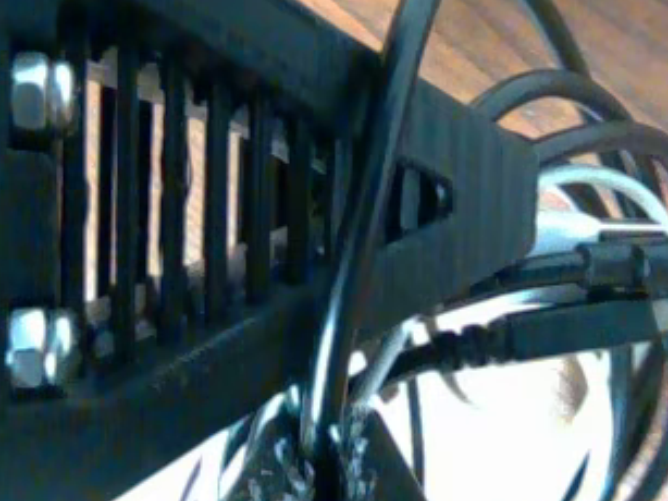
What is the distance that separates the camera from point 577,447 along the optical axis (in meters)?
0.205

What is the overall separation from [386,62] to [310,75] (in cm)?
1.1

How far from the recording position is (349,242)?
0.078 m

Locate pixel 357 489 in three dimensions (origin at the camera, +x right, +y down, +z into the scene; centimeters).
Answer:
(0.2, 2.4, 7.1)

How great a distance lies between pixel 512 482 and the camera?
21.6 cm

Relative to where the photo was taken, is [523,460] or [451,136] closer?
[451,136]

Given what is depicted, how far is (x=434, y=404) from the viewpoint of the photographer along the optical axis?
0.736 feet

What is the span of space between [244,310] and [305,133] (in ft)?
0.067

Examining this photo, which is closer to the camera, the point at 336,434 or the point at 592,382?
the point at 336,434

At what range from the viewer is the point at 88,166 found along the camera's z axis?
66 mm

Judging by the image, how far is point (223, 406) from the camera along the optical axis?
70 mm

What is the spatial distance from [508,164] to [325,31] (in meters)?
0.031

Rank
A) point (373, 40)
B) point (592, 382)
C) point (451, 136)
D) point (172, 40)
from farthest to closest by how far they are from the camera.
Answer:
1. point (373, 40)
2. point (592, 382)
3. point (451, 136)
4. point (172, 40)

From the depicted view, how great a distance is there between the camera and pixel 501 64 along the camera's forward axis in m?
0.218

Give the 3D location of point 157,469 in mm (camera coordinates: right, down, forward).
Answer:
(-16, 20, 65)

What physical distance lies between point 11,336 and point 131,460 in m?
0.016

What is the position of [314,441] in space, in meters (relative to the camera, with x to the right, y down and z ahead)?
(-0.002, 0.020, 0.076)

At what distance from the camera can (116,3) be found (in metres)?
0.059

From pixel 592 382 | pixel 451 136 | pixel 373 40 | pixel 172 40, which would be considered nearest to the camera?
pixel 172 40

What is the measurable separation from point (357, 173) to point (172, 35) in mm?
26

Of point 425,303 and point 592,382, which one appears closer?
point 425,303

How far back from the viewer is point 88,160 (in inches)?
2.59
